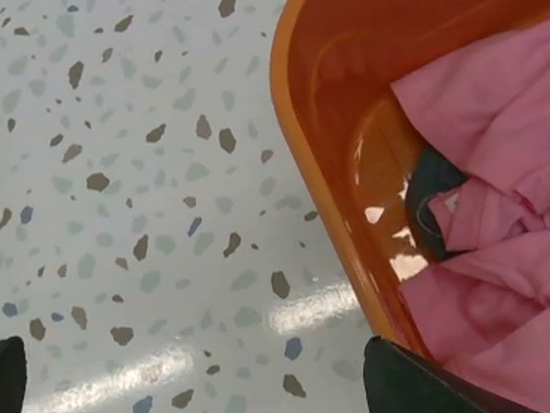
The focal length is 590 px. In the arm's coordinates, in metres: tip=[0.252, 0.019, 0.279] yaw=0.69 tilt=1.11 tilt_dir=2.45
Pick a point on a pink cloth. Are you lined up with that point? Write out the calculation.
Pink cloth: at (547, 317)
Where the gripper would land if lowered straight down: (337, 384)
Offset right in the image ≈ 0.112 m
Offset up in the image ≈ 0.027 m
Image right, in the arm's axes = (cos(yaw), sin(yaw)) = (cos(0.69), sin(0.69)) = (0.771, 0.637)
Image up, in the arm's axes = (-sin(yaw), cos(yaw)) = (-0.637, 0.771)
Move = offset right × image right + offset up × image up = 0.112 × (0.771, 0.637) + 0.027 × (-0.637, 0.771) = (0.069, 0.092) m
New position = tip + move = (0.252, 0.019) + (0.069, 0.092) = (0.321, 0.111) m
Distance to move = √(0.069² + 0.092²) = 0.115 m
Lined up (within 0.02 m)? 0.115 ≥ 0.02, so no
